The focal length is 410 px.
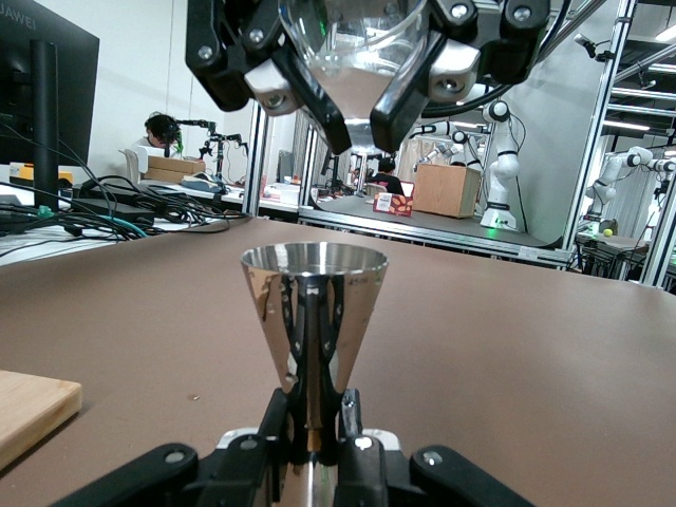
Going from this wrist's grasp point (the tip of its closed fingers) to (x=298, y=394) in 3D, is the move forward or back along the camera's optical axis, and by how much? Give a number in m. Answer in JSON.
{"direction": "back", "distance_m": 0.041}

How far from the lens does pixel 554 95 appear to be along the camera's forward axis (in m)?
2.285

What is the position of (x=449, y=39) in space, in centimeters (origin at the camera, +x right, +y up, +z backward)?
(5.1, 10.4, -19.4)

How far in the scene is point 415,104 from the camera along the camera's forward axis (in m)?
0.200

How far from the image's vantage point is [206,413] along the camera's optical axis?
28.1cm

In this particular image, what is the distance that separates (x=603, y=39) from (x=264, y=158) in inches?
61.12

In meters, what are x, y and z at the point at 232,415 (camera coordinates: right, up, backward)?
(-0.076, -0.110, -0.284)

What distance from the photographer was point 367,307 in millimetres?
119

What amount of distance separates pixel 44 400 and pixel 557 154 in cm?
234.2

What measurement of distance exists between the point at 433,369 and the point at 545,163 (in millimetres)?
2180

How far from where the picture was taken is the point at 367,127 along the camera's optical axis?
0.223 metres

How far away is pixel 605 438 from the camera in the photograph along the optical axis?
0.326m

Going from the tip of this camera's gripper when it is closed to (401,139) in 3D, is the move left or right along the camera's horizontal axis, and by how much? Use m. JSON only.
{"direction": "right", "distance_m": 0.040}

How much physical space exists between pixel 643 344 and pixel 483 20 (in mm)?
597

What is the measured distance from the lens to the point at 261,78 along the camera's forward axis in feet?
0.676

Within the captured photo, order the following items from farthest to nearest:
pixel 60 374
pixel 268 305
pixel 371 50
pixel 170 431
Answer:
1. pixel 60 374
2. pixel 170 431
3. pixel 371 50
4. pixel 268 305

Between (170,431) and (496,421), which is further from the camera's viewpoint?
(496,421)

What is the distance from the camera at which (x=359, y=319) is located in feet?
0.388

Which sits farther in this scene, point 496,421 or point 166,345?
point 166,345

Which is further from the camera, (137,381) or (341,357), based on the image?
(137,381)

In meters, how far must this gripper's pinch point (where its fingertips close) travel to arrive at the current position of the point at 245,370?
0.200

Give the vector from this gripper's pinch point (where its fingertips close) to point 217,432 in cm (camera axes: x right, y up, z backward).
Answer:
(-7.0, -5.0, -9.8)

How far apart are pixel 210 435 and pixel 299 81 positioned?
0.218 metres

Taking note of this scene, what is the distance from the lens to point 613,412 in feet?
1.214

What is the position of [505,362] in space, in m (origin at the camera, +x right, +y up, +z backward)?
(0.180, -0.115, -0.449)

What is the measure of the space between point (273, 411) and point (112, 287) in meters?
0.433

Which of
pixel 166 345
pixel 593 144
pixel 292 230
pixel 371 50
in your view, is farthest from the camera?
pixel 593 144
